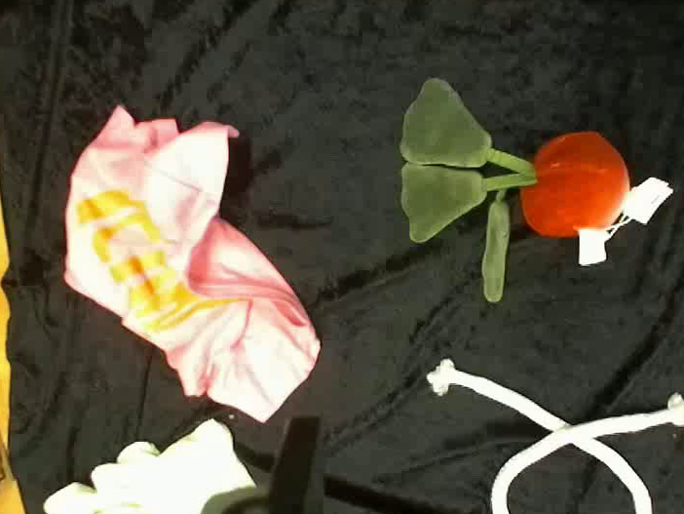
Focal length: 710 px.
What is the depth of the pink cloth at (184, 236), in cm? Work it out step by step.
True size ~ 26.5 cm
Edge pixels: (87, 147), (315, 358)
Size in the image = sqrt((315 - 87)**2 + (358 - 147)**2) = 311 px
Depth = focal length * true size / size in the image = 710 * 26.5 / 311 = 60.5 cm
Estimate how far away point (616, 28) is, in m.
0.535
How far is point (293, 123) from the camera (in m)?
0.602
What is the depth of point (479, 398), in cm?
65.9
